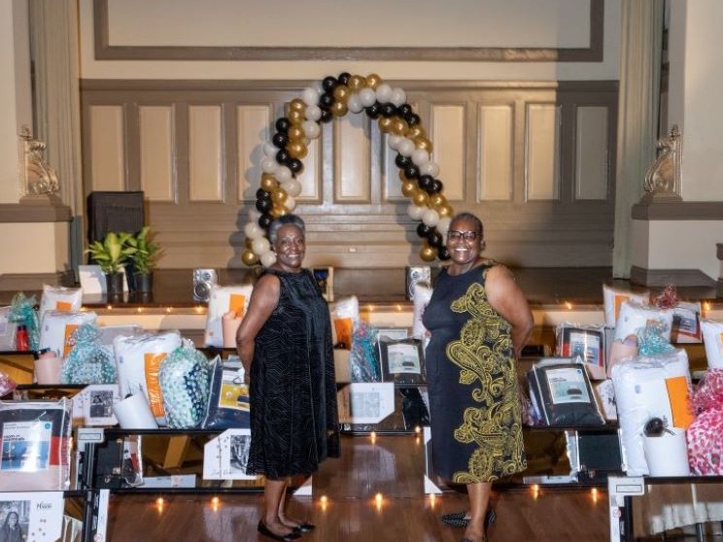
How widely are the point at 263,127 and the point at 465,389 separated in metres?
7.36

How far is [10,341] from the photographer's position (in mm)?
4963

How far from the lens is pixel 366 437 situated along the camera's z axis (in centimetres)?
429

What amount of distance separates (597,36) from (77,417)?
795 centimetres

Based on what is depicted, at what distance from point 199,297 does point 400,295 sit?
1.67 m

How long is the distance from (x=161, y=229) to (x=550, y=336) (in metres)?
5.04

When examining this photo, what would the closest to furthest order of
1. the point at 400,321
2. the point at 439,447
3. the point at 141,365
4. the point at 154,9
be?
the point at 439,447 → the point at 141,365 → the point at 400,321 → the point at 154,9

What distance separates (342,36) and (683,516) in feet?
25.8

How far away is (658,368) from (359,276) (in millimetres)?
5819

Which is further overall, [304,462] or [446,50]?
[446,50]

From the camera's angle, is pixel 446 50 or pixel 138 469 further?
pixel 446 50

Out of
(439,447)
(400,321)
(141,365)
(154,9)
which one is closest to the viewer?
(439,447)

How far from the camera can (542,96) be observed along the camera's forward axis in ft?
32.7

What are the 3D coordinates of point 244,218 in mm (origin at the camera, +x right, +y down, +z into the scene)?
(-1333, -604, 9852)

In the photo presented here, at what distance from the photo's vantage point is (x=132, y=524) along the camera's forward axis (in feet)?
10.9

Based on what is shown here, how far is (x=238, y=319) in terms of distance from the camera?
465 cm

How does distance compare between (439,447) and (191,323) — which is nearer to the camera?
(439,447)

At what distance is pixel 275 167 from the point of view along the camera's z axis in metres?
8.74

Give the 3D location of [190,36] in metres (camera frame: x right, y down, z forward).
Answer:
(-1.92, -2.65, 9.75)

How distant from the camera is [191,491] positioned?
3535 millimetres

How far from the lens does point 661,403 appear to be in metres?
3.21

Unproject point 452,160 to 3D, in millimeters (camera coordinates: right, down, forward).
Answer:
(1059, -1285, 10051)

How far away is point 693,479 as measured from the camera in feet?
9.71
